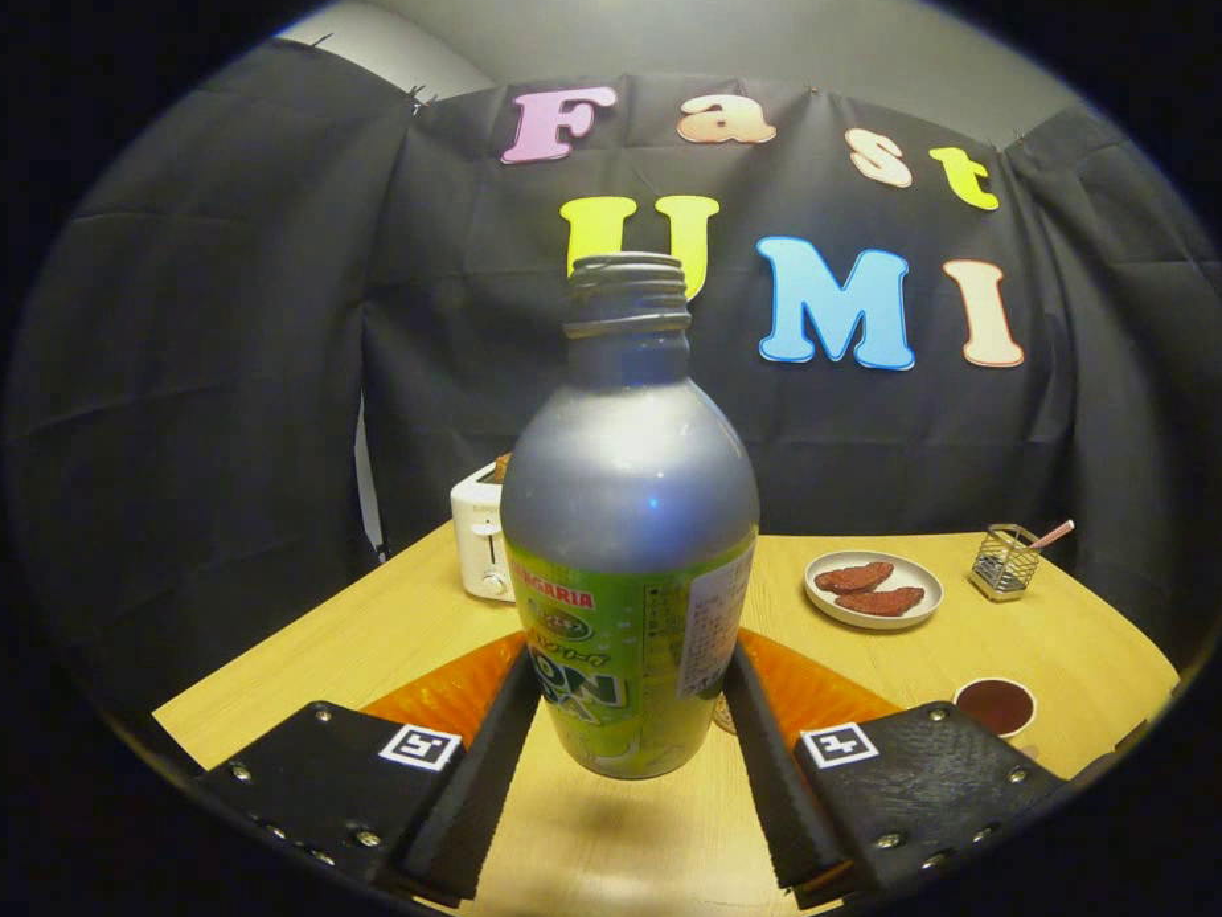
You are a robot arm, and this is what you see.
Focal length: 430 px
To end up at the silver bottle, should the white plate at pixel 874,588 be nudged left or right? Left.
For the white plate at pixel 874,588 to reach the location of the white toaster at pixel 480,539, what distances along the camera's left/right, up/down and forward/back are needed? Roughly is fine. Left 48 cm, up 9 cm, back 3 cm.
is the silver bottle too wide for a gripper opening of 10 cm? No.
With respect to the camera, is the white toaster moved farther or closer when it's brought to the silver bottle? Closer.
